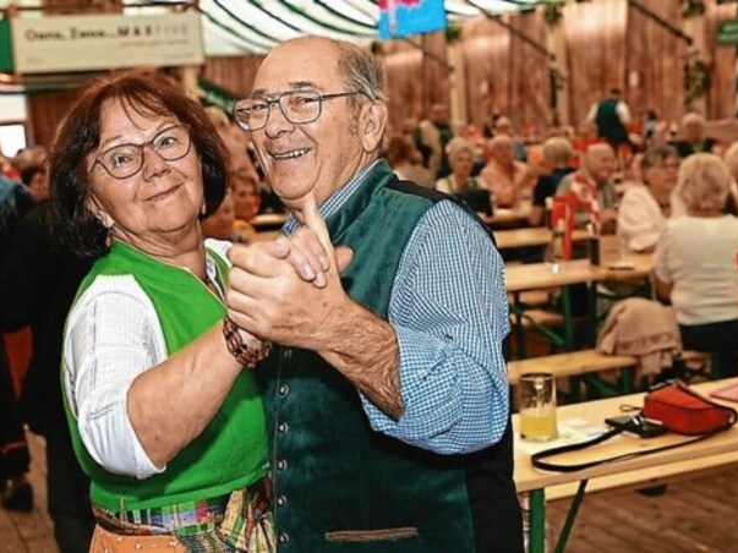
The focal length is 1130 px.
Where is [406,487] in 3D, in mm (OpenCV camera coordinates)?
(49, 272, 1456)

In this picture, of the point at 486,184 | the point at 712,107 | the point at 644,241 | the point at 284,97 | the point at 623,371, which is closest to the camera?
the point at 284,97

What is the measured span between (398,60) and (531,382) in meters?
23.3

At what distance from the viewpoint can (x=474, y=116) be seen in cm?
2232

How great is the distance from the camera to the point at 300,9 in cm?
1953

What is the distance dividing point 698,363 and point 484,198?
7.57ft

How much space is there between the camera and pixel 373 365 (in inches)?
46.1

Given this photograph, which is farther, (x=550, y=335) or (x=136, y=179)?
(x=550, y=335)

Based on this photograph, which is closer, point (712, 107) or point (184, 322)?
point (184, 322)

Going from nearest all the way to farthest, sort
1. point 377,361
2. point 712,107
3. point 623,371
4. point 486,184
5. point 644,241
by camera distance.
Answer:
point 377,361, point 623,371, point 644,241, point 486,184, point 712,107

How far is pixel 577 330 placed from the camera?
586 centimetres

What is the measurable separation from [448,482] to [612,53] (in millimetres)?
17427

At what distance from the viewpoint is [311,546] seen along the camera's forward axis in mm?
1516

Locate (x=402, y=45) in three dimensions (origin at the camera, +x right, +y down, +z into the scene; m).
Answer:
(0.73, -5.08, 24.90)

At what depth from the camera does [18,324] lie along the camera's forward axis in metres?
2.94

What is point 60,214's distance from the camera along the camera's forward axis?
1.57 meters

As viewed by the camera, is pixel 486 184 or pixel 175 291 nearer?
pixel 175 291

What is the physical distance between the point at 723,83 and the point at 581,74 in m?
3.66

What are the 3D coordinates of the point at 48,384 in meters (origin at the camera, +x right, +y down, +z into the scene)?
(-0.81, 0.27, 2.83)

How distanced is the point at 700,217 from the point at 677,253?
0.63 ft

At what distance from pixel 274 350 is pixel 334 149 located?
0.29 m

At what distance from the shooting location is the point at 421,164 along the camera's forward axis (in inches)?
331

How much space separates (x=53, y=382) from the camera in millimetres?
2818
